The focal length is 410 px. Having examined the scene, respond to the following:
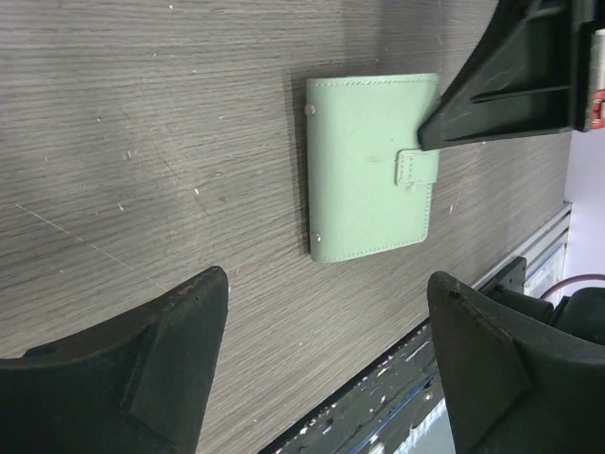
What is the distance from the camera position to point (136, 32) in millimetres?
166

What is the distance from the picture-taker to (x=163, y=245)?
190mm

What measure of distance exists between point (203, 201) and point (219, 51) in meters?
0.070

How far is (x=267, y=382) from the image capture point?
25.2cm

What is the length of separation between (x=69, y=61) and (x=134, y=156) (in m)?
0.040

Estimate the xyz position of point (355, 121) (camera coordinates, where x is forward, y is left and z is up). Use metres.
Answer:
(0.218, -0.029, 0.056)

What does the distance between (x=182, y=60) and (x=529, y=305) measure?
0.405 metres

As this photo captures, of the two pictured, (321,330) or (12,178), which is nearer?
(12,178)

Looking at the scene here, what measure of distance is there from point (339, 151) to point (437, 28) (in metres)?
0.155

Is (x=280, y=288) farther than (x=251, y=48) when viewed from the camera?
Yes

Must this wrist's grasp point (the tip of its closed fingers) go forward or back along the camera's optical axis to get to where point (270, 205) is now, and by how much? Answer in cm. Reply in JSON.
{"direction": "forward", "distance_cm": 7.8}

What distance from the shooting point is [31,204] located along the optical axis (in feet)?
0.506

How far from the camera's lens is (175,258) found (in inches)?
7.72

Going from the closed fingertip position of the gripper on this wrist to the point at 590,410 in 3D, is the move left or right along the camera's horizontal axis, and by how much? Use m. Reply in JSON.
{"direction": "right", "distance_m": 0.031}

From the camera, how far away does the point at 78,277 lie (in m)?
0.170

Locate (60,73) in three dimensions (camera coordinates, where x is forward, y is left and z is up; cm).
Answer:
(15.2, 8.6, 5.5)

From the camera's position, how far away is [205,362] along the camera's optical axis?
0.127 m

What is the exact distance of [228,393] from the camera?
233 millimetres

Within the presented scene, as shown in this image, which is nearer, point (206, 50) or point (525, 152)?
point (206, 50)

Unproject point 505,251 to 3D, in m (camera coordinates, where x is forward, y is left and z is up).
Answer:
(0.475, -0.245, -0.029)

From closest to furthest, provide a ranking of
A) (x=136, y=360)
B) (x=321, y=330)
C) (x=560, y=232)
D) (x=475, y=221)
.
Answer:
(x=136, y=360) < (x=321, y=330) < (x=475, y=221) < (x=560, y=232)

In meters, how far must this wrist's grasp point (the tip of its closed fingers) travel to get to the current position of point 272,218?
0.087

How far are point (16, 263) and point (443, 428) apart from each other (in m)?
0.447

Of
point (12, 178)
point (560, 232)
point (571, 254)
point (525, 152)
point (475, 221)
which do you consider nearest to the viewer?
point (12, 178)

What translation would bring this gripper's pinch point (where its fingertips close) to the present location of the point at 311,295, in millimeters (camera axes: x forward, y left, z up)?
(114, 3, -25)

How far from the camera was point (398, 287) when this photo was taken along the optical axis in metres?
0.331

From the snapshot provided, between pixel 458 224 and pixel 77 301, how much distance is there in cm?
32.1
